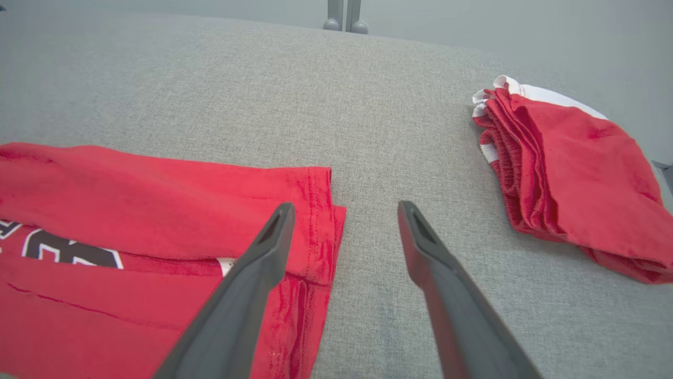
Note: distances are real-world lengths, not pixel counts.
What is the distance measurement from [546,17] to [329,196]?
70.6cm

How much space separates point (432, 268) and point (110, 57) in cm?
40.1

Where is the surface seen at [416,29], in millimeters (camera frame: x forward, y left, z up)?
(623, -199, 385)

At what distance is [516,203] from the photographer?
0.674 ft

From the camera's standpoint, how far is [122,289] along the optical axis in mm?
161

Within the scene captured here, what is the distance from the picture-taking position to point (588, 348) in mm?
165

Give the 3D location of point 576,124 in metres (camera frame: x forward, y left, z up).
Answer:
(0.219, -0.212, 0.055)

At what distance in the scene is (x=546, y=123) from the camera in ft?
0.671

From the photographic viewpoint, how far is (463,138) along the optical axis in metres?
0.251

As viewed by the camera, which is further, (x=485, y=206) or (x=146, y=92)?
(x=146, y=92)

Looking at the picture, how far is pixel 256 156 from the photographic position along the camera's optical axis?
0.223 meters

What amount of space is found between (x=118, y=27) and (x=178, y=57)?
0.450 ft

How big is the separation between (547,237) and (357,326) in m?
0.160

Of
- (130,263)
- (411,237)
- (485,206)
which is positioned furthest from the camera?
(485,206)

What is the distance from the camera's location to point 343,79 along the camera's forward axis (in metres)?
0.287

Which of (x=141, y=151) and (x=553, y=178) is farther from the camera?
(x=141, y=151)

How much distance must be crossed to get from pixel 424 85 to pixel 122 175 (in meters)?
0.297

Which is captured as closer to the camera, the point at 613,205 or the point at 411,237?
the point at 411,237

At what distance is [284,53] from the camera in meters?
0.310

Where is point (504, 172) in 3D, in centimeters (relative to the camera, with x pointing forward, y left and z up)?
(21.4, -14.2, 1.3)

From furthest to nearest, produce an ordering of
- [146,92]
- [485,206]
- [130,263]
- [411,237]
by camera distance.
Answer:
[146,92]
[485,206]
[130,263]
[411,237]

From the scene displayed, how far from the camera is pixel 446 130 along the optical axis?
0.255m

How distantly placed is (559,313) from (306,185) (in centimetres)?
20.1
